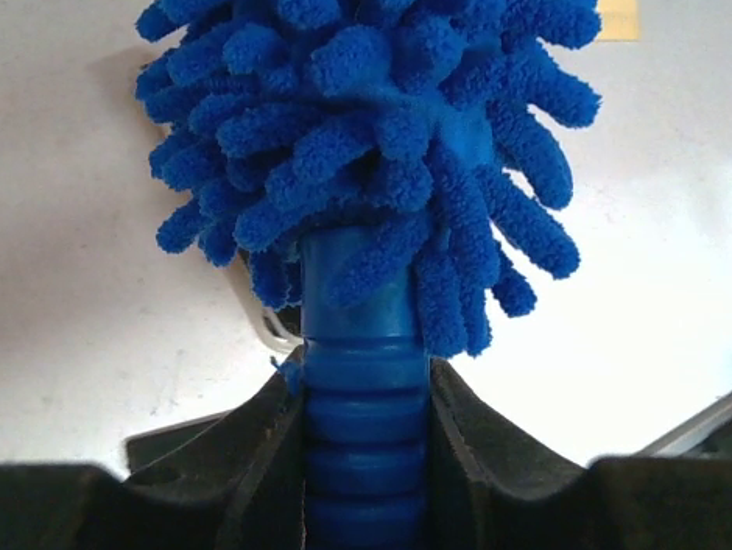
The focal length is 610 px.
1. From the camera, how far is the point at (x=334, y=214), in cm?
10.8
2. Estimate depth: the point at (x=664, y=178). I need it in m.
0.376
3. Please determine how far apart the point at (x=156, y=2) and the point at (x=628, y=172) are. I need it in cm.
32.1
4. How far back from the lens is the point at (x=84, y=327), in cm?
28.7
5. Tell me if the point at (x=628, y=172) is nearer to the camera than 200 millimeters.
no
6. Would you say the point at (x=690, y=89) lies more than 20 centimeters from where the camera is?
yes
